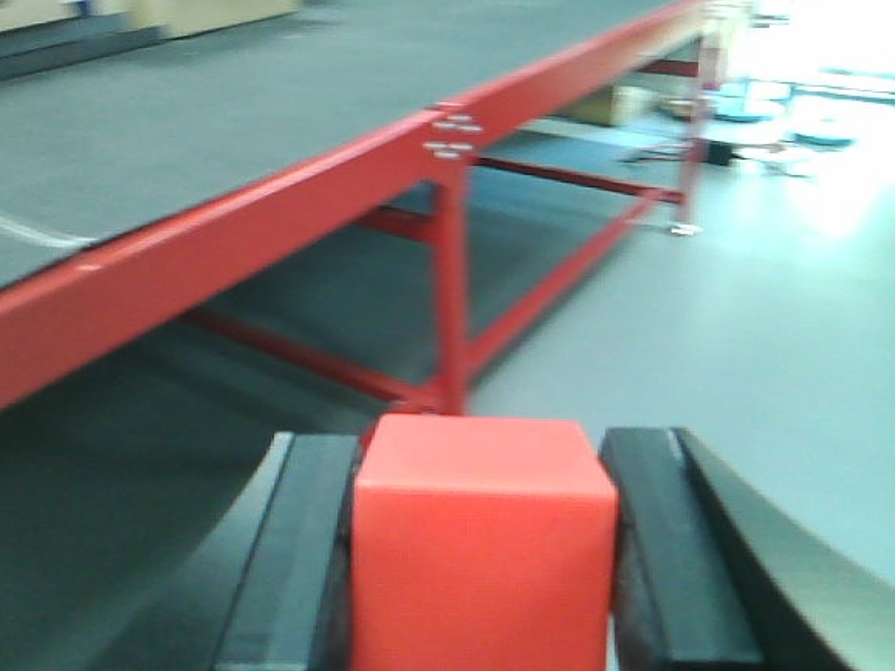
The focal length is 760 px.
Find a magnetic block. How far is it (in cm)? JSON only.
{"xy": [483, 549], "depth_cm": 10.1}
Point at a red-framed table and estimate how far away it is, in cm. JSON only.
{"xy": [211, 245], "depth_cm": 89.8}
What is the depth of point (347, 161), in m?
1.060
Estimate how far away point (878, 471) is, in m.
1.557
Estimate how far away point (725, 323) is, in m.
2.060
